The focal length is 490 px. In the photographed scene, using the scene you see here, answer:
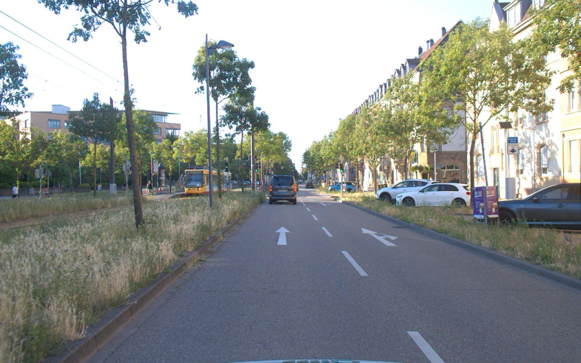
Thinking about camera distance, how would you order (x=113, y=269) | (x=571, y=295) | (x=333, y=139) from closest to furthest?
(x=113, y=269) → (x=571, y=295) → (x=333, y=139)

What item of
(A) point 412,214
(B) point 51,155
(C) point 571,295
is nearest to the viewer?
(C) point 571,295

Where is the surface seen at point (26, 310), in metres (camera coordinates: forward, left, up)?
(4.35, 2.39, -1.12)

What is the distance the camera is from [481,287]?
23.3ft

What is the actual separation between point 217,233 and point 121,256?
19.2ft

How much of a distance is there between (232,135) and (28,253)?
30308 millimetres

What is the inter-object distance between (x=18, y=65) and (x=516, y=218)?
23.2 meters

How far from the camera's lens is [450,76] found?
2198 cm

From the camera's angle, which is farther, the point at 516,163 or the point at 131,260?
the point at 516,163

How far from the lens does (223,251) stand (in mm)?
10706

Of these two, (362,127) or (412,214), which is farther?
(362,127)

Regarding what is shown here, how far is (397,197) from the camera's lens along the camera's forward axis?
28005 millimetres

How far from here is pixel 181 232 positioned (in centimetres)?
967

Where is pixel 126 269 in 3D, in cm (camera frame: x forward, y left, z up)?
(648, 224, -114)

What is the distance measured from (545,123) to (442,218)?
21.0 metres

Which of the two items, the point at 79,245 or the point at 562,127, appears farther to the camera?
the point at 562,127

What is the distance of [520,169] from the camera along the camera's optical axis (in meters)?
37.0

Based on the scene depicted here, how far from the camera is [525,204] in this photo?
14.3m

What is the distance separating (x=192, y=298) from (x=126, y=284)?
909mm

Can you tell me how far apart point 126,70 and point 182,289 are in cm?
569

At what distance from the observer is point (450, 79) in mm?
21170

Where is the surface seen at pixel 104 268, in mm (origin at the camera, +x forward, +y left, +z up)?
(6348, 2475, -1111)

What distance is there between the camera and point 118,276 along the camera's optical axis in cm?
616
